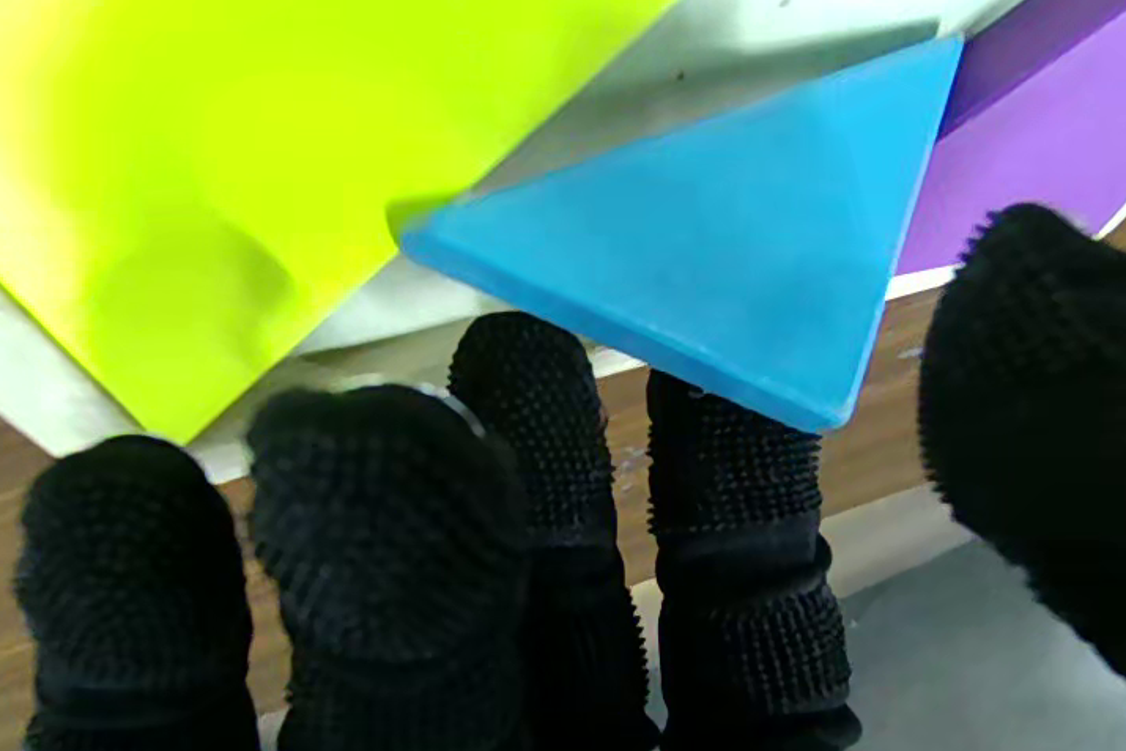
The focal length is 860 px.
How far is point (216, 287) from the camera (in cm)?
8.3
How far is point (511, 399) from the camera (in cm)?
10.1
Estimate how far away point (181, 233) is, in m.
0.07
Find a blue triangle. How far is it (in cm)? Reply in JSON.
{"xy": [731, 270], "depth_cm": 8.9}
